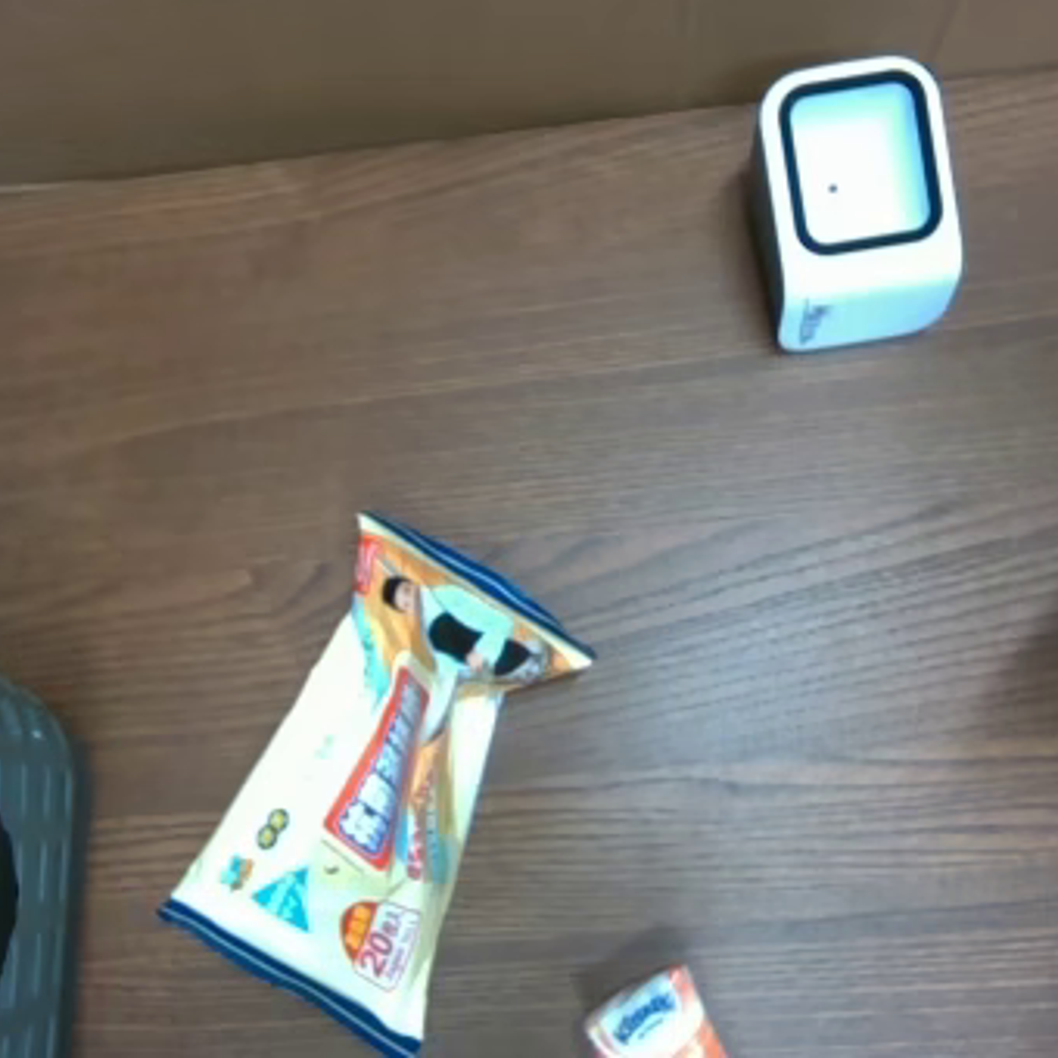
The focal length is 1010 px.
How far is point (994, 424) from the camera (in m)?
0.533
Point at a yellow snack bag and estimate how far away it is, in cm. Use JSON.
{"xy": [322, 872], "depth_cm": 46.4}
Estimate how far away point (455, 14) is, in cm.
53.3
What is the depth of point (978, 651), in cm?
50.0
